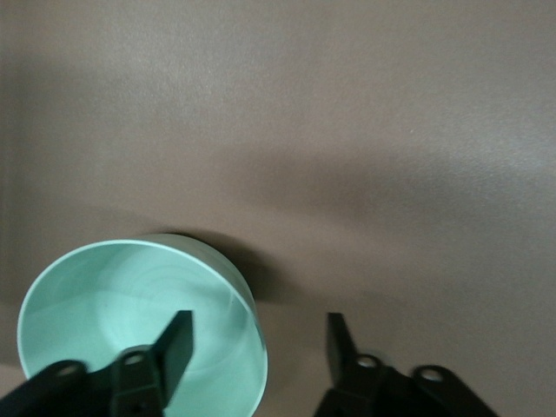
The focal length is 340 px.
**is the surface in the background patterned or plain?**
plain, with a soft sheen

**Estimate depth: the mint-green bowl at <113, 313>. I need it in cm. No need to be exact. Use a full sentence.**
The image puts the mint-green bowl at <113, 313> at a depth of 20 centimeters.

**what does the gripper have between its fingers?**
nothing, the gap between them is empty

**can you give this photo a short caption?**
robot gripper near a mint-green container

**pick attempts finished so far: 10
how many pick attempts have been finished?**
10 attempts

